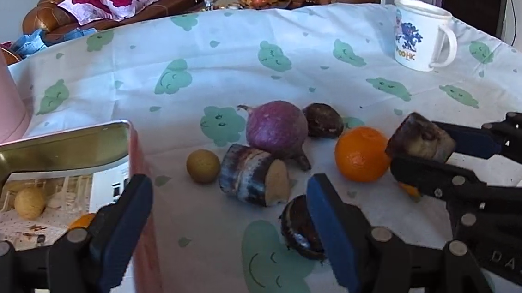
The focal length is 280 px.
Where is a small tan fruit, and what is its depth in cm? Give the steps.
Position in the image: (204, 166)
Edges: (203, 149), (203, 183)
Span in the image = 183 - 149 = 34 px
Physical span ≈ 2.6 cm
Depth = focal length × physical span / span in the image = 280 × 2.6 / 34 = 21.4 cm
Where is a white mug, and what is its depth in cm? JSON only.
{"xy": [422, 24], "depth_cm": 32.5}
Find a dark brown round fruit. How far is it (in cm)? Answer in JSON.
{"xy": [299, 233], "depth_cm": 14.2}
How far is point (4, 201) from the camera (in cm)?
18.6
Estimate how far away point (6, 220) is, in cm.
17.0
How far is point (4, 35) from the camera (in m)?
1.874
